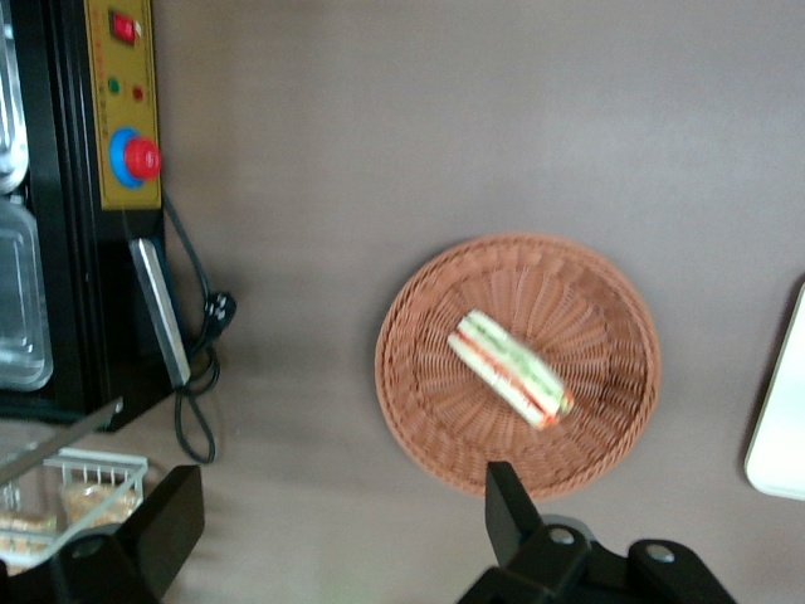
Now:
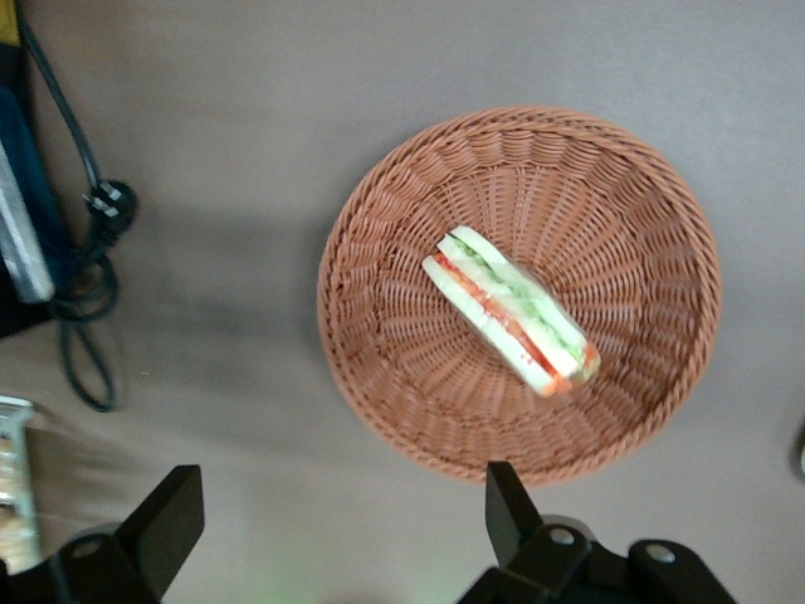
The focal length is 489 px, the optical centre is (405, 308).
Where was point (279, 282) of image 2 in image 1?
[341, 357]
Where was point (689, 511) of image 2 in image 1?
[667, 514]
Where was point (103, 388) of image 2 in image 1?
[206, 445]
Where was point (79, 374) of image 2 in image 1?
[187, 435]
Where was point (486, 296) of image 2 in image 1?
[494, 361]
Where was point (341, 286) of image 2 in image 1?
[391, 358]
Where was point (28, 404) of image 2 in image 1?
[145, 460]
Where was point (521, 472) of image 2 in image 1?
[531, 489]
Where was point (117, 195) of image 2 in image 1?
[224, 303]
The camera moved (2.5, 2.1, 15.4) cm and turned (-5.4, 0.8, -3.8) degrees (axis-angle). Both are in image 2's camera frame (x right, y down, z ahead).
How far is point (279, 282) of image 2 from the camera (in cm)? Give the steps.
Same point in image 1: (341, 357)
Lens distortion: small
Without the rotation = (341, 357) rotated by (5.4, -0.8, 3.8) degrees = (333, 306)
Disparity in x = 333 - 279 = 54 px
Pixels from centre = 333 - 405 = -72 px
Depth = (focal length * move right - pixels from centre * move ahead) / disparity = (489 * 2.5 - (-72) * 15.4) / 54 = (1222.5 - (-1108.8)) / 54 = 2331.3 / 54 = 43.2 cm
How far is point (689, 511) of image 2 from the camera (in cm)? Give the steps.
Same point in image 1: (667, 514)
Lens distortion: small
Without the rotation = (667, 514) rotated by (5.4, -0.8, 3.8) degrees = (637, 476)
Disparity in x = 637 - 689 = -52 px
Pixels from centre = 637 - 405 = 232 px
Depth = (focal length * move right - pixels from centre * move ahead) / disparity = (489 * 2.5 - 232 * 15.4) / (-52) = (1222.5 - 3572.8) / (-52) = -2350.3 / (-52) = 45.2 cm
